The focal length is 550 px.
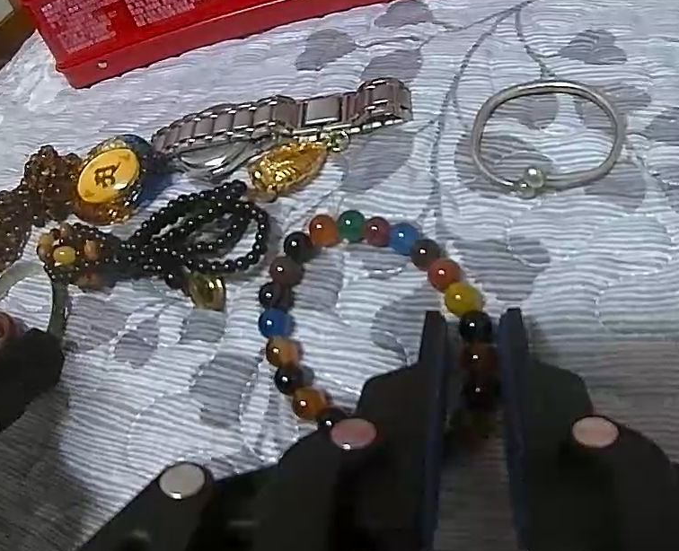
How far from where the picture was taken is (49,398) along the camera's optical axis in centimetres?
15.2

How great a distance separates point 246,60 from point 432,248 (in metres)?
0.126

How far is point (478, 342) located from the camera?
12.1cm

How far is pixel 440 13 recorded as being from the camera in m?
0.193

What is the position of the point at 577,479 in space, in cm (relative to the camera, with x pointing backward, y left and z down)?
(-7.0, -3.2, 3.0)

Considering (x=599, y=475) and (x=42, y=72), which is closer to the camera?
(x=599, y=475)

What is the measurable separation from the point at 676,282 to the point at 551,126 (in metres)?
0.062

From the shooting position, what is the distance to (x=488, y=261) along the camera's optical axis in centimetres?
13.3

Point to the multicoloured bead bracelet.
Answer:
[372,232]

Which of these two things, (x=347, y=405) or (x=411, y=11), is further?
(x=411, y=11)

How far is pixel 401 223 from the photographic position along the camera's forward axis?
0.143 m

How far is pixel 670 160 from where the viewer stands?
13.1 cm

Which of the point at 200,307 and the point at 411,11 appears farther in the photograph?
the point at 411,11

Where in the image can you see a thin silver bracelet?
[547, 138]

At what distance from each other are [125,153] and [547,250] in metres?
0.143

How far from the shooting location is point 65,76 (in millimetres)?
259

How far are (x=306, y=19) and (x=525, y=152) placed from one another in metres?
0.120

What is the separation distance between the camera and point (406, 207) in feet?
0.491

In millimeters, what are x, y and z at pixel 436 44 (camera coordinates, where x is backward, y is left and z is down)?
(-183, -33, -82)
